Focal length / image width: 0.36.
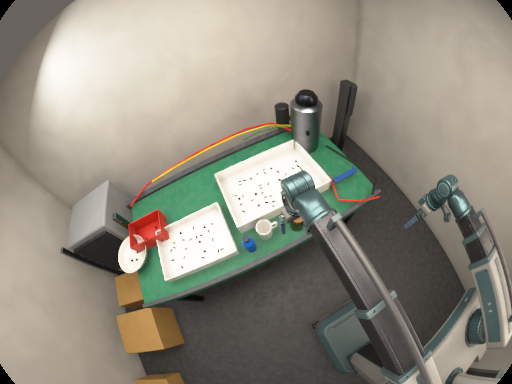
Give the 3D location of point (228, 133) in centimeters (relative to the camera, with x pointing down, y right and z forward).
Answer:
(-53.8, -25.3, 163.9)

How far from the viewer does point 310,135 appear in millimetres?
1097

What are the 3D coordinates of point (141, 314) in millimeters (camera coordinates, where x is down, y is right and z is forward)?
(1025, -958, 1109)

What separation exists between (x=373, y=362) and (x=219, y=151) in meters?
2.08

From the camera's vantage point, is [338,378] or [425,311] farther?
[425,311]

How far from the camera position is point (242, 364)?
110.1 centimetres

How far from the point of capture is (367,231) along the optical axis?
5.189ft

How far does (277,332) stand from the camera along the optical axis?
124.0 centimetres

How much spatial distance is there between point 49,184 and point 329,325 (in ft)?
8.81

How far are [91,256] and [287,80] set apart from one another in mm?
2271

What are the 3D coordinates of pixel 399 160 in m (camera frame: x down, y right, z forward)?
(-0.348, 1.584, 1.606)

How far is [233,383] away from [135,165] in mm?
2142

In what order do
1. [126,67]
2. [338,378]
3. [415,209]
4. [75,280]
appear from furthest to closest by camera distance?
[415,209] > [75,280] > [338,378] > [126,67]

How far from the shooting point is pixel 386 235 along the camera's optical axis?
1514 mm

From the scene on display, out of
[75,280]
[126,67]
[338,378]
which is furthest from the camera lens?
[75,280]

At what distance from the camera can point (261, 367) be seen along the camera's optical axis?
1.07 m

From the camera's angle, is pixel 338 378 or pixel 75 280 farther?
pixel 75 280

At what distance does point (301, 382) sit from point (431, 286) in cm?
154.2

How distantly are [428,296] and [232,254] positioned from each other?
1.97 metres

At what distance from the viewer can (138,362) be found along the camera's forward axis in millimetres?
1056

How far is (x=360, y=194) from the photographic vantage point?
3.297 ft

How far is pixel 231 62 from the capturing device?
113.4 centimetres

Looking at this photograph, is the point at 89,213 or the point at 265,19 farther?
the point at 89,213
